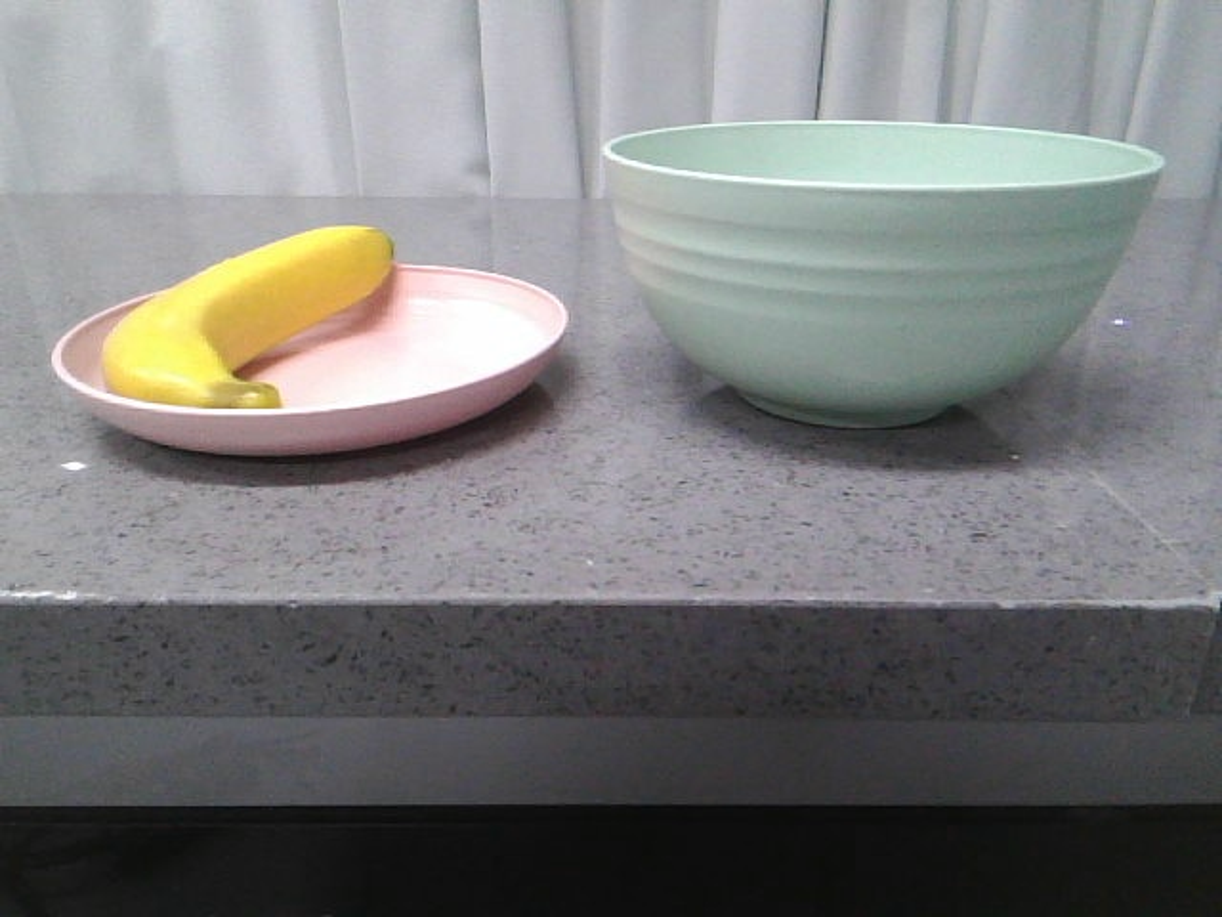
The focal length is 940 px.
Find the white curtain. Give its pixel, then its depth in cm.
(98, 96), 80.5 cm
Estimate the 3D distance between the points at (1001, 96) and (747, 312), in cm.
62.4
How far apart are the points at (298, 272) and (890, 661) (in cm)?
29.4
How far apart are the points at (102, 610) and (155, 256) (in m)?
0.707
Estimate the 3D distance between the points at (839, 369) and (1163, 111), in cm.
69.0
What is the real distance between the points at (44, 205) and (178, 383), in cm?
68.1
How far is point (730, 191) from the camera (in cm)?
28.4
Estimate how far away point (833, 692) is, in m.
0.262
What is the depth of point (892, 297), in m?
0.283
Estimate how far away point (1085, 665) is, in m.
0.257
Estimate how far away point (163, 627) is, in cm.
25.5
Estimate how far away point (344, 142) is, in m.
0.824
